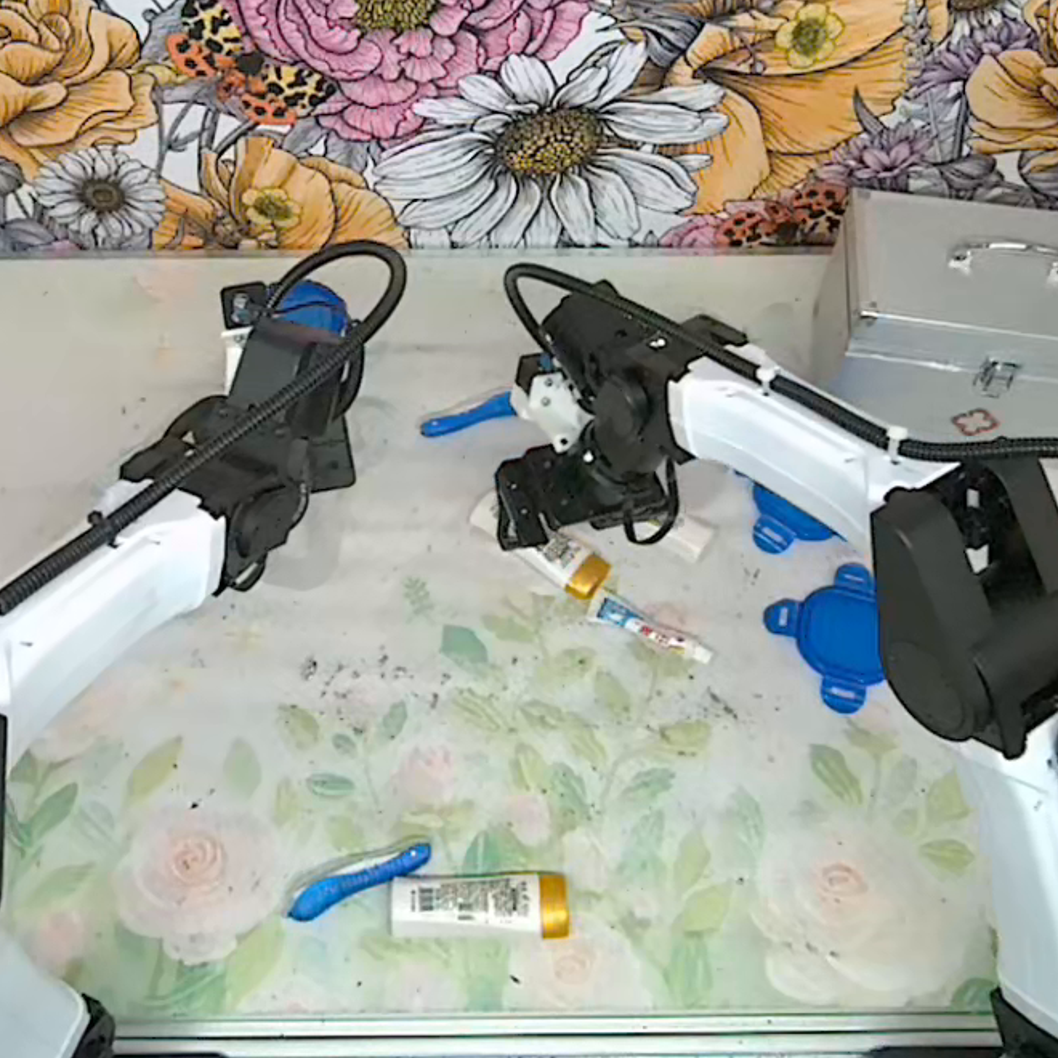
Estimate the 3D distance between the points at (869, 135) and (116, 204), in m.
0.742
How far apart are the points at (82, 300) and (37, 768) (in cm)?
48.6
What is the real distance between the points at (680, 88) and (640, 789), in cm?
61.3
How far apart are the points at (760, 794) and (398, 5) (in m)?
0.702
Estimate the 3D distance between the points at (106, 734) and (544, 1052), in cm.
38.4
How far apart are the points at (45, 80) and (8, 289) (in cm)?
22.3
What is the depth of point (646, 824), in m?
0.876
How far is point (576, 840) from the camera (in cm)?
86.8
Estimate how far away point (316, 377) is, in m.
0.713
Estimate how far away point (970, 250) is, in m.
1.007
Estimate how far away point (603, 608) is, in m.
0.976
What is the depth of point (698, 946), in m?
0.824
